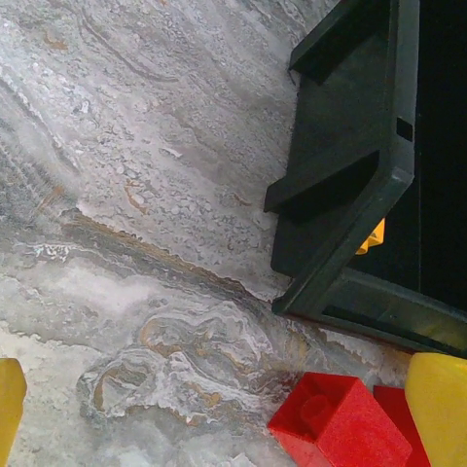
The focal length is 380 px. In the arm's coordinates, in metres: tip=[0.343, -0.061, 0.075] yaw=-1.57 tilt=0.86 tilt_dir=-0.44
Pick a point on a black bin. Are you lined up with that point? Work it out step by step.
Black bin: at (404, 128)
Going straight down, the gripper lands at: (142, 370)
Offset right in the image ≈ 0.057 m
Offset up in the image ≈ 0.074 m
Image right, in the arm's axes = (cos(yaw), sin(yaw)) = (cos(-1.57), sin(-1.57)) = (0.001, -1.000)
Image up, in the arm's axes = (-sin(yaw), cos(yaw)) = (1.000, 0.001)
Move = offset right · image right + offset up · image up = 0.057 · (0.001, -1.000) + 0.074 · (1.000, 0.001) = (0.074, -0.057) m
Goal = tip + move = (0.343, -0.061) + (0.074, -0.057) = (0.417, -0.118) m
Length of the move = √(0.074² + (-0.057)²) = 0.093 m
Lined up (within 0.02 m)? 0.093 ≥ 0.02, so no
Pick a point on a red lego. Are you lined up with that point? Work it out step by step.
Red lego: at (331, 423)
Going straight down, the gripper lands at: (142, 370)
Offset right in the image ≈ 0.063 m
Offset up in the image ≈ -0.018 m
Image right, in the arm's axes = (cos(yaw), sin(yaw)) = (cos(-1.57), sin(-1.57)) = (0.001, -1.000)
Image up, in the arm's axes = (-sin(yaw), cos(yaw)) = (1.000, 0.001)
Move = offset right · image right + offset up · image up = 0.063 · (0.001, -1.000) + (-0.018) · (1.000, 0.001) = (-0.018, -0.063) m
Goal = tip + move = (0.343, -0.061) + (-0.018, -0.063) = (0.325, -0.124) m
Length of the move = √((-0.018)² + (-0.063)²) = 0.066 m
Lined up (within 0.02 m)? 0.066 ≥ 0.02, so no
